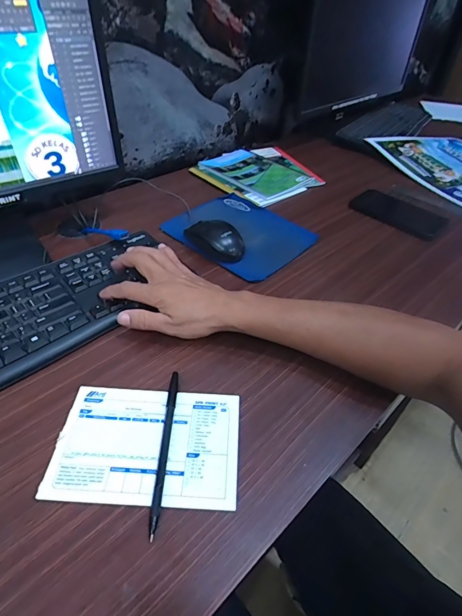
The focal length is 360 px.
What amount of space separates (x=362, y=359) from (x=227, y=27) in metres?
0.703

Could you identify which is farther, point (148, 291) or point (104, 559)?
point (148, 291)

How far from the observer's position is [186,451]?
12.74 inches

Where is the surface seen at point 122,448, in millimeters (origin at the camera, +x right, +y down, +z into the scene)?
(-98, 127, 323)

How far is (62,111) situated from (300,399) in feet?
1.541

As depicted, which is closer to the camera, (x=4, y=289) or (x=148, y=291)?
(x=148, y=291)

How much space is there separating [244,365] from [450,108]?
1.723 metres

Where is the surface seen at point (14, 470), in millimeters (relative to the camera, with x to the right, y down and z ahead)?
(-186, 140, 307)

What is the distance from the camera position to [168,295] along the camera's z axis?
0.398 metres

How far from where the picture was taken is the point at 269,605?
0.841 meters

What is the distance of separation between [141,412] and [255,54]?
799mm

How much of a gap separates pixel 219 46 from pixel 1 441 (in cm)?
77.4

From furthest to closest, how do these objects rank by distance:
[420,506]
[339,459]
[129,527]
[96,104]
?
1. [420,506]
2. [96,104]
3. [339,459]
4. [129,527]

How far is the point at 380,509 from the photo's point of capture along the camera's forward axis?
102.7cm

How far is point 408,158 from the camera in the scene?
0.872 metres

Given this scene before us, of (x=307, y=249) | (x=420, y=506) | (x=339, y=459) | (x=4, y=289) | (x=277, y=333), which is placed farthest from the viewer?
(x=420, y=506)

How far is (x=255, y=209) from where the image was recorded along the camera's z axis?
0.639 metres

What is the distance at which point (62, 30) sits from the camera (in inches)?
16.68

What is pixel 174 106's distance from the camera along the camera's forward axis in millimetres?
709

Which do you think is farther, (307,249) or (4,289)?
(307,249)

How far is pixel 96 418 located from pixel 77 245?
0.310 metres

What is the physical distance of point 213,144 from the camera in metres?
0.834

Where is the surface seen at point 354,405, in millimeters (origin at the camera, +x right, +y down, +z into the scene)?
(130, 102, 373)
